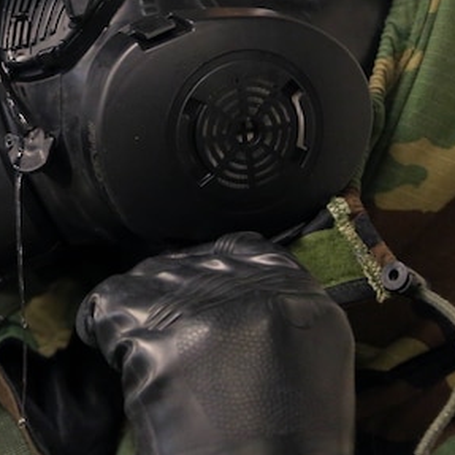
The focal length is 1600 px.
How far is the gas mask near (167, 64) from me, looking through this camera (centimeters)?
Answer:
68.3 centimeters.
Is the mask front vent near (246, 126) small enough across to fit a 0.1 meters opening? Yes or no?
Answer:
yes
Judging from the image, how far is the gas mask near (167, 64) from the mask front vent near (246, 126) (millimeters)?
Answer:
Just about 43 millimeters.
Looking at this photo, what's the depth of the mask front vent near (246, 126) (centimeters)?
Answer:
Around 68.5 centimeters.
